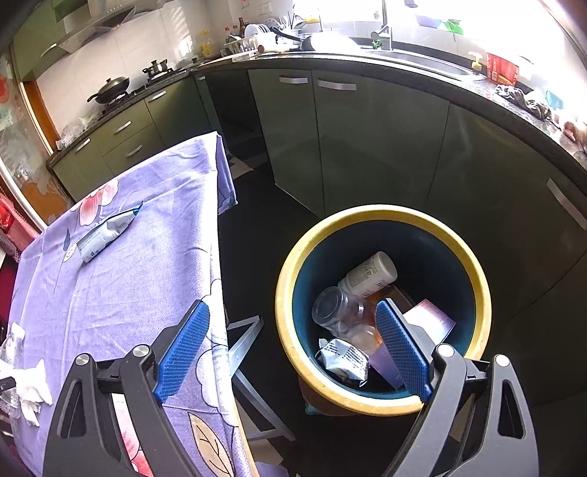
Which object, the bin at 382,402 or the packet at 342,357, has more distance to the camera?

The packet

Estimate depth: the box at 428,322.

0.203m

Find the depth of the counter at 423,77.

0.309m

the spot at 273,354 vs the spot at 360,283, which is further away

The spot at 273,354

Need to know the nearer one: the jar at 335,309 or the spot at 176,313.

The spot at 176,313

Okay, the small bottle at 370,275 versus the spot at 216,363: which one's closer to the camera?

The spot at 216,363

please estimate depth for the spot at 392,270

0.294m

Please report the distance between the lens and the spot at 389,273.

0.286m

